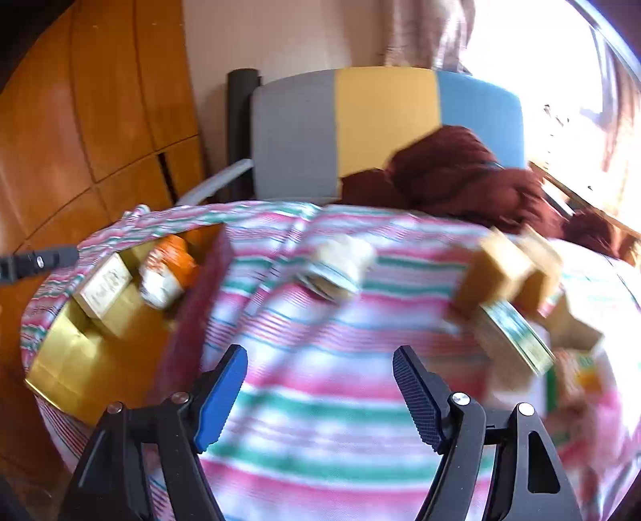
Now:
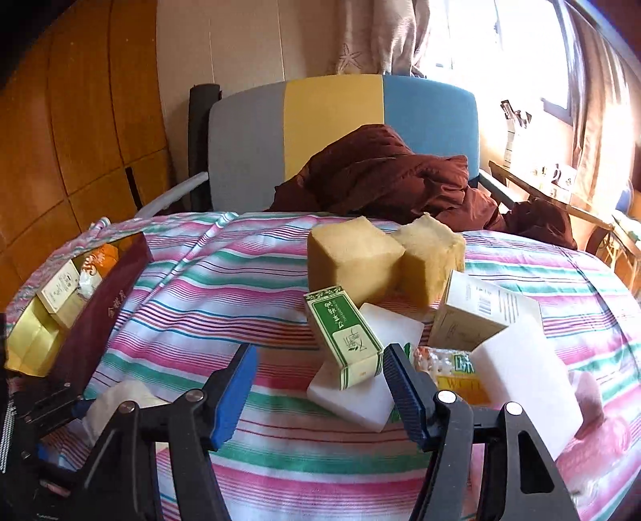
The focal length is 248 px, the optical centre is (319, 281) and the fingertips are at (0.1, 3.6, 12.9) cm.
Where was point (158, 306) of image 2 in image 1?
[279, 317]
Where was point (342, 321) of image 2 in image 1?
[522, 334]
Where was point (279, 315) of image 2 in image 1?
[427, 325]
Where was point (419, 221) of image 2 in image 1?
[527, 234]
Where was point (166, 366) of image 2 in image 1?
[320, 392]
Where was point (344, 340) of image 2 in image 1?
[529, 351]
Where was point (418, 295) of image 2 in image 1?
[533, 303]
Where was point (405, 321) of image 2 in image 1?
[536, 328]
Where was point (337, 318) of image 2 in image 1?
[518, 331]
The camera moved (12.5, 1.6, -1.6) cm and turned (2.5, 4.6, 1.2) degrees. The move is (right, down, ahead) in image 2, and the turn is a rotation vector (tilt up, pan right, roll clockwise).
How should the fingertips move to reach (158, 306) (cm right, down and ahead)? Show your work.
In image 1: (279, 317)
Lens distortion: too large to triangulate
Estimated depth ≈ 23.2 cm
Right of the camera ≈ -17.9 cm
Down from the camera ≈ 2.8 cm
Offset = (right, down, depth) - fingertips = (-17.9, 2.8, 23.2) - (0.1, 3.6, 12.9) = (-18.0, -0.8, 10.3) cm
If I closed now, would that point be between the fingertips? no
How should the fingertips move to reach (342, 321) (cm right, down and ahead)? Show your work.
In image 1: (522, 334)
Lens distortion: too large to triangulate
Estimated depth ≈ 16.2 cm
Right of the camera = (x - centre x) · depth / focal length = (342 - 319) · 16.2 / 248 = 1.5 cm
Down from the camera = (y - centre y) · depth / focal length = (321 - 281) · 16.2 / 248 = 2.6 cm
Offset = (right, down, depth) - fingertips = (1.5, 2.6, 16.2) - (0.1, 3.6, 12.9) = (1.4, -1.0, 3.3) cm
If I closed now, would that point be between the fingertips? no
